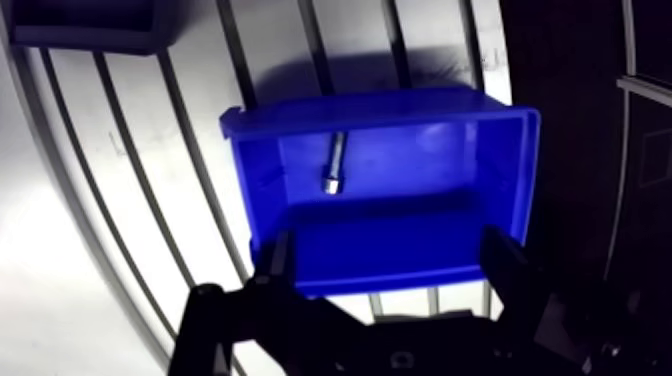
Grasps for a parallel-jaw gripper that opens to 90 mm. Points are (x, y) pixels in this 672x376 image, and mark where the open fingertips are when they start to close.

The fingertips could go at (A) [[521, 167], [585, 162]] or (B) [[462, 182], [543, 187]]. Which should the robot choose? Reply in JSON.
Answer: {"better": "B", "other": "finger_hits_object"}

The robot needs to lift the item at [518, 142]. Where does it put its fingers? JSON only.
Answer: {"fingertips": [[372, 69], [379, 146]]}

